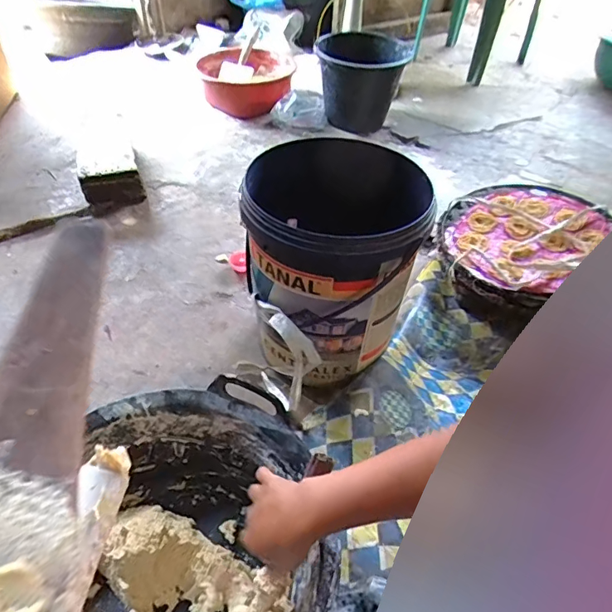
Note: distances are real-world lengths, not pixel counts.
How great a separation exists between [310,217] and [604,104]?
4.883ft

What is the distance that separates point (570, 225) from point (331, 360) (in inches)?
27.21

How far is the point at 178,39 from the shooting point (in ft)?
7.291

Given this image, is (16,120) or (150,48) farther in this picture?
(150,48)

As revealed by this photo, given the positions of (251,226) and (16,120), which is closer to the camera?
(251,226)

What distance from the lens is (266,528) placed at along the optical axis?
18.59 inches

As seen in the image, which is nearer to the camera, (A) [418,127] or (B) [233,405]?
(B) [233,405]

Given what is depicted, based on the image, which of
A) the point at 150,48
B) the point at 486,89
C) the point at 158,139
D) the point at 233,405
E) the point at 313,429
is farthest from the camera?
the point at 150,48

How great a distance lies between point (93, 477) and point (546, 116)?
2.037 m

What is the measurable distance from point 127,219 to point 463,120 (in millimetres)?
1247

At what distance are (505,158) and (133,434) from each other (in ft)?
4.767

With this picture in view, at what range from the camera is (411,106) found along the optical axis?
1781 mm

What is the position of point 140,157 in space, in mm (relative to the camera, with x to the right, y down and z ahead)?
(-516, -464, 1485)

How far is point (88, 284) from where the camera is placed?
0.603 ft

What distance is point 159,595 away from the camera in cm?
64.4

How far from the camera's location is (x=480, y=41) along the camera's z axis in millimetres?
1924

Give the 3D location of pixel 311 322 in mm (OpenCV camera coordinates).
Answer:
(9, 26, 773)

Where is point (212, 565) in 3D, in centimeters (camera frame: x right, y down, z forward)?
(-12.6, 35.2, 64.5)

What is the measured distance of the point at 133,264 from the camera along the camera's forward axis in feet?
3.742

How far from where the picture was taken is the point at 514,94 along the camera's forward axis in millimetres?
1858

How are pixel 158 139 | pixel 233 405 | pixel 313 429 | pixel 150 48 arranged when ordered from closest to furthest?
1. pixel 233 405
2. pixel 313 429
3. pixel 158 139
4. pixel 150 48

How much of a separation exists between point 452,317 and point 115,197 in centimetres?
92.3

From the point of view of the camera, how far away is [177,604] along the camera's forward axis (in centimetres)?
64.3
